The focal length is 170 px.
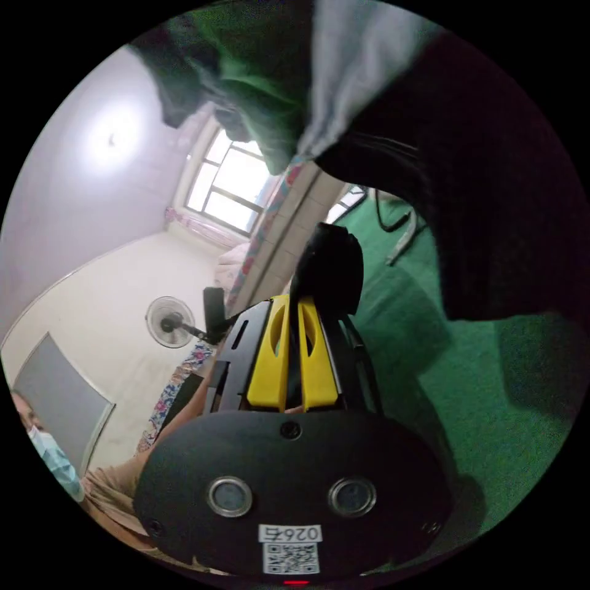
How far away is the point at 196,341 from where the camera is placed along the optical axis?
1.686m

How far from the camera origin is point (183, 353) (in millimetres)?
1510

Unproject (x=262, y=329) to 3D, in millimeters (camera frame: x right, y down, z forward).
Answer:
(-19, 16, 89)

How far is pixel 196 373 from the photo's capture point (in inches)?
54.43

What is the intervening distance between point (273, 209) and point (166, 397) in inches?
68.86

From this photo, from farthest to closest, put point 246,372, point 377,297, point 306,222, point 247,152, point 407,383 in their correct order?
point 247,152 > point 306,222 > point 377,297 > point 407,383 > point 246,372

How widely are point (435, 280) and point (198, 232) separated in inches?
157.33

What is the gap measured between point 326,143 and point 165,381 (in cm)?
188.6

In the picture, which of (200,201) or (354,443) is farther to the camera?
(200,201)

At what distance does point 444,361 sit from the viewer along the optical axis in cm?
10.3

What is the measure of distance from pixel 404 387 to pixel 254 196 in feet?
12.287

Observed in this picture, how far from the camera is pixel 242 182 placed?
289.5 centimetres

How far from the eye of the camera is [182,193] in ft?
9.330

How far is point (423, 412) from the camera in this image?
0.096 metres

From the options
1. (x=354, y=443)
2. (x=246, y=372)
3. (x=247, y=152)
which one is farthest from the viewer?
(x=247, y=152)

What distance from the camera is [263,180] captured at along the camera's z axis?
2.888 metres

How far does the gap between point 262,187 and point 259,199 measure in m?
0.254

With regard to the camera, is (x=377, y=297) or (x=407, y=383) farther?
(x=377, y=297)

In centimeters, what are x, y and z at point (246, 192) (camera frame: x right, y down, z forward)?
(-104.8, -212.8, 300.2)

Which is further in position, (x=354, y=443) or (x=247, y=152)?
(x=247, y=152)

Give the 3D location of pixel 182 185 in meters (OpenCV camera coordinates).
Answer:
(-2.501, -2.414, 2.754)

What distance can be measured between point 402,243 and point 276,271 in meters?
1.296

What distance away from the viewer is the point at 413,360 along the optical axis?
130 mm
